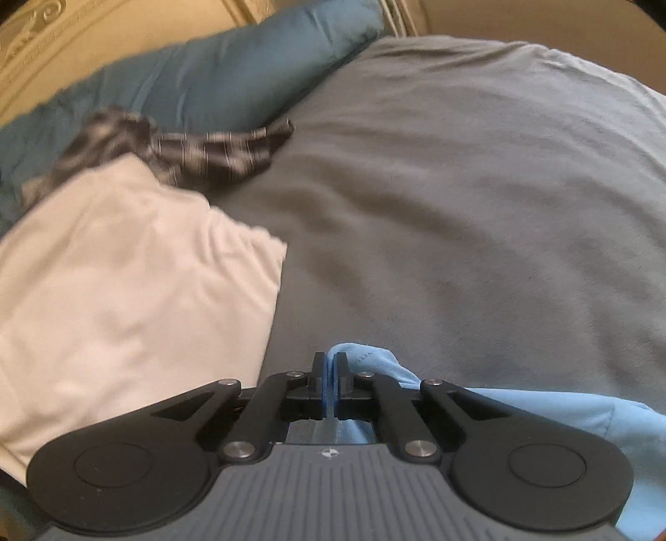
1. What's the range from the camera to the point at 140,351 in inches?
7.3 inches
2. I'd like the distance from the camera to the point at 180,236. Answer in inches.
9.5 inches
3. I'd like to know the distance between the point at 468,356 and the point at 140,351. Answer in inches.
8.8 inches
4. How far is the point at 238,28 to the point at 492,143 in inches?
21.9 inches
